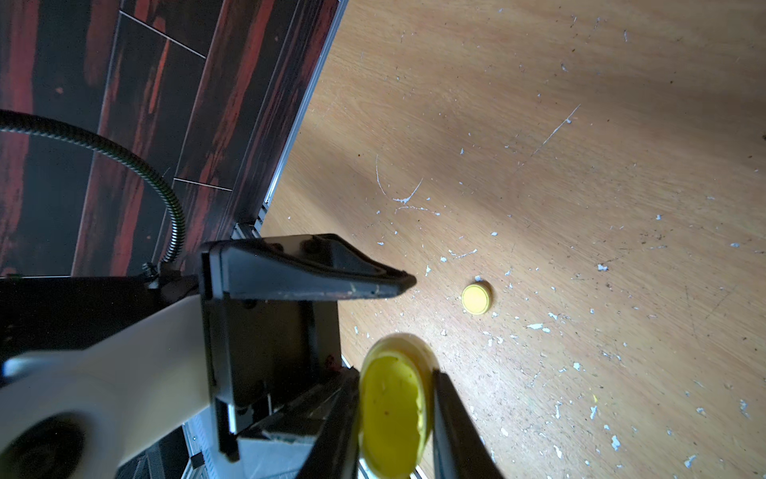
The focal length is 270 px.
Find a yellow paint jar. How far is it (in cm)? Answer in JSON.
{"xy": [400, 365], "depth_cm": 7.7}
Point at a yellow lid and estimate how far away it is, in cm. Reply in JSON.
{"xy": [477, 300], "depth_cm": 30.7}
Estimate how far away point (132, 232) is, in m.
0.555
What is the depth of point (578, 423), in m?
0.252
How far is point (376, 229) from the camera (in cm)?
41.4
